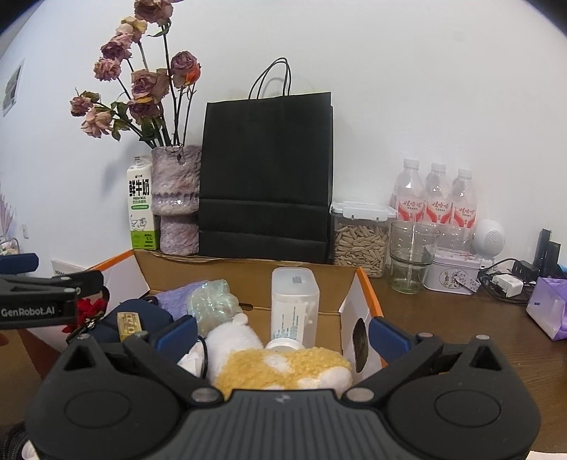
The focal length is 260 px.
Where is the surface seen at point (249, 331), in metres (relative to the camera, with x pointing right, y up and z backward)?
(-0.030, -0.066, -0.223)

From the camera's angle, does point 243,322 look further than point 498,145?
No

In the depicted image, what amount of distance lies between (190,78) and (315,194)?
0.290m

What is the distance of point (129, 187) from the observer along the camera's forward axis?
54.5cm

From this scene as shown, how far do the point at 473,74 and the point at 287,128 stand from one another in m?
0.465

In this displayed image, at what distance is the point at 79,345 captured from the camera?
6.5 cm

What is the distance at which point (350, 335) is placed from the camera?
10.23 inches

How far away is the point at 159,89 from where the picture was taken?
1.237 ft

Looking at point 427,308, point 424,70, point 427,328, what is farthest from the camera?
point 424,70

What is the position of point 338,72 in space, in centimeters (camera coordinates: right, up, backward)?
(11.6, 39.2, -45.7)

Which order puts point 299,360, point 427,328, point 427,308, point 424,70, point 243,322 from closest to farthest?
point 299,360 < point 243,322 < point 427,328 < point 427,308 < point 424,70

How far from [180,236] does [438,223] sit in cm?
53.6

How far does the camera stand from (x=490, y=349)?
0.220ft

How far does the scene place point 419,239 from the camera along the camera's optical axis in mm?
422

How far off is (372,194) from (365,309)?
0.352 m

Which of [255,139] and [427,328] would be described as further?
[255,139]

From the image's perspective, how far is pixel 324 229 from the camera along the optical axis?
45.0cm

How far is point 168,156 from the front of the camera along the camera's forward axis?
47.5cm

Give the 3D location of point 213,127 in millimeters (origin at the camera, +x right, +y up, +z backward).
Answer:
(-137, 248, -457)

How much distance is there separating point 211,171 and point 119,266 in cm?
25.7

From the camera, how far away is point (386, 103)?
45.5 centimetres

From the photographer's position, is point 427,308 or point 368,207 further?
point 368,207

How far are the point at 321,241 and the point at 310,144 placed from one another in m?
0.170
